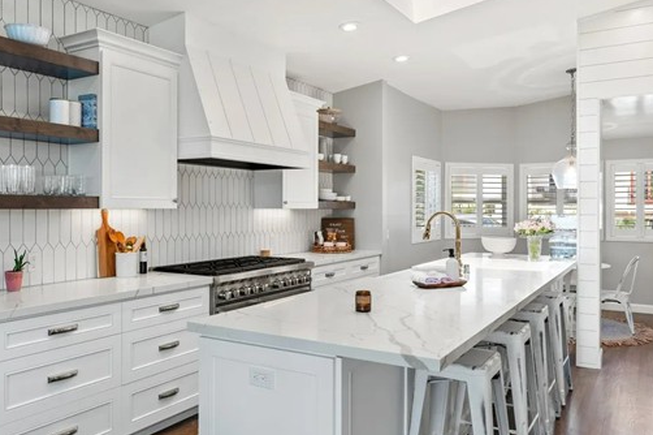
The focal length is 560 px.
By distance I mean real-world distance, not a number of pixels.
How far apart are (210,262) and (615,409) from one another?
304cm

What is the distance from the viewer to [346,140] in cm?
619

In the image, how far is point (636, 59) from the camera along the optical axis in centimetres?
470

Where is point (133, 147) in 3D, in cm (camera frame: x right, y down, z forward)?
(-120, -43, 342)

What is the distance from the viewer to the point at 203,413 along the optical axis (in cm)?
211

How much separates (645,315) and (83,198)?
6722 millimetres

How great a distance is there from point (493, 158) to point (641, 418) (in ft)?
15.4

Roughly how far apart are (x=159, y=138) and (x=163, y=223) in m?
0.71

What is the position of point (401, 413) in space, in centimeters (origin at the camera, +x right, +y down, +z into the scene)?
(31, 82, 234)

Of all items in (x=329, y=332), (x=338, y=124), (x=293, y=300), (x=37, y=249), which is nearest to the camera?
(x=329, y=332)

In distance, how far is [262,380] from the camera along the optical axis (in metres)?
1.97

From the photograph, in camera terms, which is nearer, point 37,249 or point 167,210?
point 37,249

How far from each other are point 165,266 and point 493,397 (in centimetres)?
241

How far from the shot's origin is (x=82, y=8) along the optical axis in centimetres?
344

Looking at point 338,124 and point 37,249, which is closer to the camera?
point 37,249

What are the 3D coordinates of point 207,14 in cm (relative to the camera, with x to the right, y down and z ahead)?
(-83, -142, 386)

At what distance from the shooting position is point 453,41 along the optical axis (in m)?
4.99

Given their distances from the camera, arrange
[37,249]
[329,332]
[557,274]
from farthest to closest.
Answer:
[557,274]
[37,249]
[329,332]

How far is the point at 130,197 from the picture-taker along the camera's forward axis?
3.41 meters

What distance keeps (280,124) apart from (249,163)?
0.41 m

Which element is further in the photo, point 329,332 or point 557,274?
point 557,274

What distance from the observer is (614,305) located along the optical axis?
741cm

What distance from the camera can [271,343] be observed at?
6.34 feet
